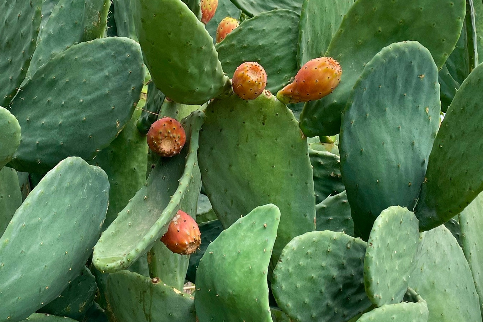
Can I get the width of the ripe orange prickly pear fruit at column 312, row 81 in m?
0.05

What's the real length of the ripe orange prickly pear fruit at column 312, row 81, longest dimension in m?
0.09

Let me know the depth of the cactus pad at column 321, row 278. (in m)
1.19

